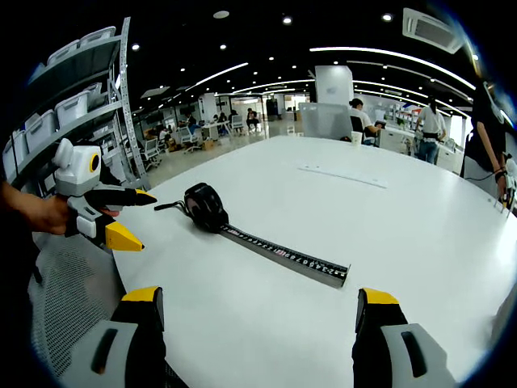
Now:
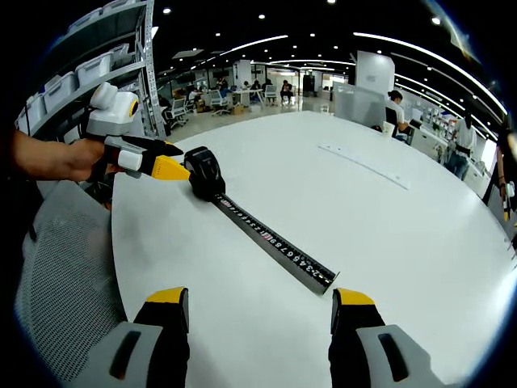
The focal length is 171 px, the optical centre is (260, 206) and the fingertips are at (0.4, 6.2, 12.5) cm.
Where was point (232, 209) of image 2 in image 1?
[241, 236]
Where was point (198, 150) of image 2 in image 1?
[199, 187]
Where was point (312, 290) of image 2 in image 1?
[331, 285]
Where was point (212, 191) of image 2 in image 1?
[217, 224]
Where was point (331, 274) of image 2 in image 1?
[344, 268]
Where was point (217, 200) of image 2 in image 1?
[223, 230]
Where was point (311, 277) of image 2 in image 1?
[328, 276]
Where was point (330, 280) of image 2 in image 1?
[345, 273]
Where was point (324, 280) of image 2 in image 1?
[339, 275]
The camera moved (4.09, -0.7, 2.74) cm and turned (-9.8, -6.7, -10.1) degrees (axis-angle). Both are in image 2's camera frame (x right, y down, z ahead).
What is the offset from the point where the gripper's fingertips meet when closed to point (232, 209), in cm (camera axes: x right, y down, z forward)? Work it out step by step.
Match in image 1: (241, 236)
Lens distortion: small
Without the rotation = (241, 236) rotated by (9.8, 6.7, 10.1) degrees = (259, 204)
Parallax in x = 259 - 232 = 27 px
Pixels from centre = 259 - 260 = -1 px
Depth = (focal length * move right - pixels from centre * move ahead) / parallax = (171 * 4.09 - (-1) * 2.74) / 27 = (699.39 - (-2.74)) / 27 = 702.13 / 27 = 26.0 cm
Right of the camera = (x - centre x) * depth / focal length = (232 - 260) * 26.0 / 171 = -4.3 cm
Down from the camera = (y - centre y) * depth / focal length = (209 - 206) * 26.0 / 171 = 0.5 cm
Offset = (right, down, depth) - fingertips = (-4.3, 0.5, 26.0) - (0.4, 6.2, 12.5) = (-4.7, -5.7, 13.5) cm
Would the fingertips close on that exact spot? no
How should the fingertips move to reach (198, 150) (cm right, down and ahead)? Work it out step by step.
Match in image 1: (199, 187)
Lens distortion: too large to triangulate
Depth by eye ~ 27.2 cm
Right of the camera ~ -10.8 cm
Down from the camera ~ -9.7 cm
Offset = (right, down, depth) - fingertips = (-10.8, -9.7, 27.2) - (0.4, 6.2, 12.5) = (-11.2, -15.9, 14.7) cm
Would the fingertips close on that exact spot? no
